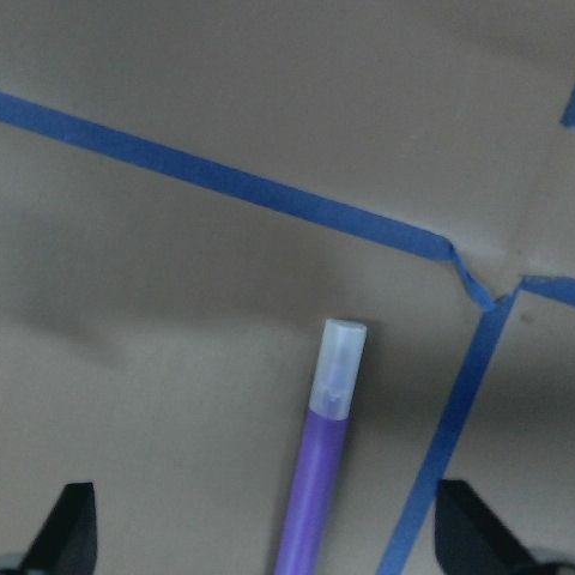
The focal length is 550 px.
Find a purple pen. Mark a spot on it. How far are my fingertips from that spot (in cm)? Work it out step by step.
Where the fingertips would meet: at (267, 489), depth ≈ 16.0 cm
Purple pen: at (343, 338), depth ≈ 20.7 cm
Ahead = object depth - fingertip depth = 20.7 - 16.0 = 4.7 cm
Right of the fingertips ≈ 3.2 cm
Down from the fingertips ≈ -3.9 cm
Straight-line distance = √(ahead² + right² + down²) = √(4.7² + 3.2² + (-3.9)²) = 6.9 cm
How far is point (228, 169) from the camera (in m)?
0.203
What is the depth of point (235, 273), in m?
0.210
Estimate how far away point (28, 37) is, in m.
0.195
